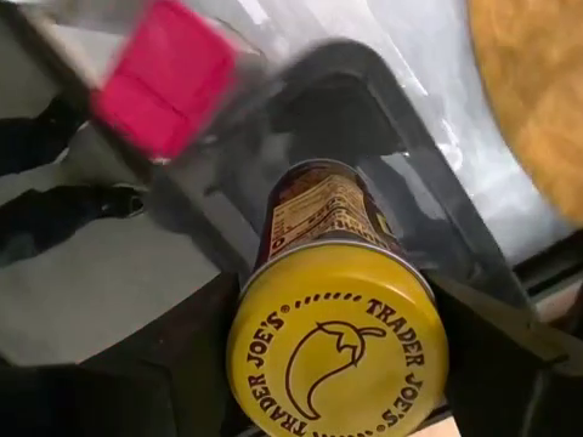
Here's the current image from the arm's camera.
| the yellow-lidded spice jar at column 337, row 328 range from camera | 8.1 cm |
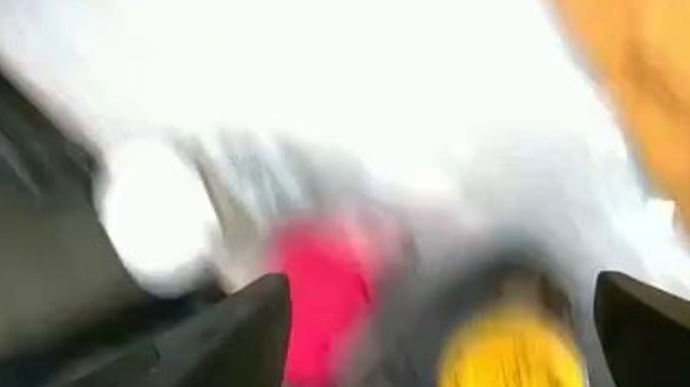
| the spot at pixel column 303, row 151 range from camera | 31.9 cm |
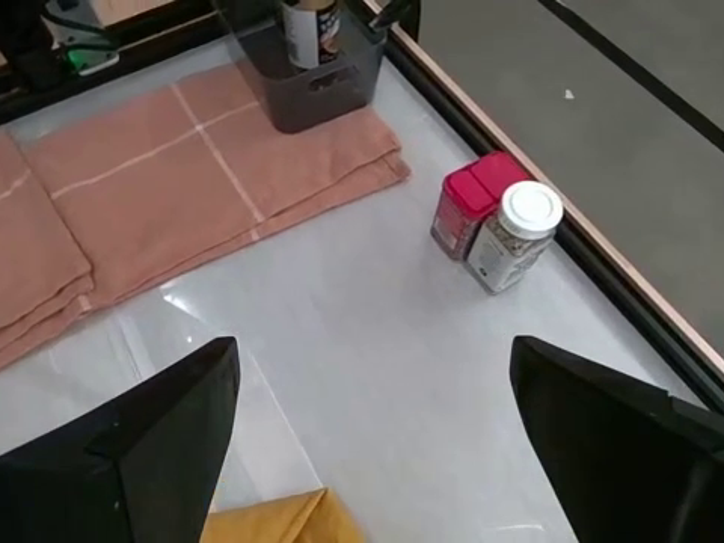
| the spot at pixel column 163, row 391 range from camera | 7.6 cm |
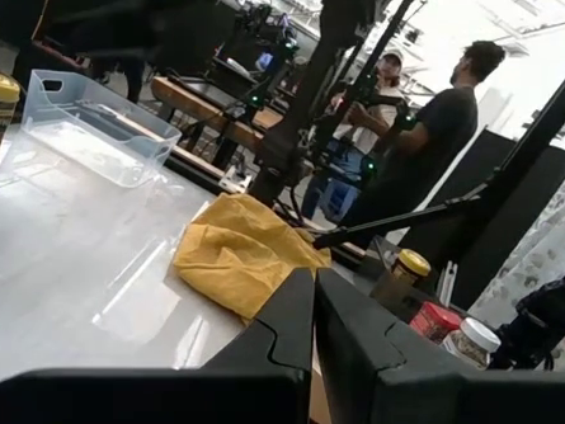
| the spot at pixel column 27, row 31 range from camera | 323.6 cm |
